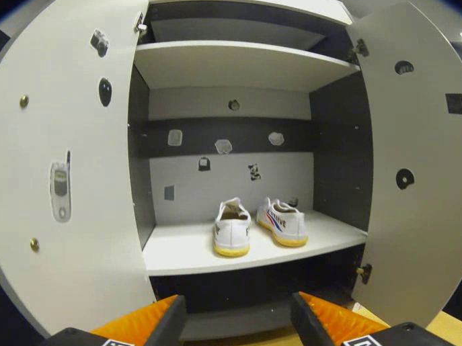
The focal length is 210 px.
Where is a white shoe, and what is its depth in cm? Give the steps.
Position in the image: (235, 235)
Opposite edges: (214, 226), (249, 227)
Apparent size = sqrt((249 - 214)^2 + (227 - 226)^2) = 35 px
Physical size ≈ 6.2 cm
Distance = focal length * physical size / apparent size = 210 * 6.2 / 35 = 37.2 cm
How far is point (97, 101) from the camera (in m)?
0.17
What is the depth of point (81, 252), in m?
0.14
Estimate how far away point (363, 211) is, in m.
0.42
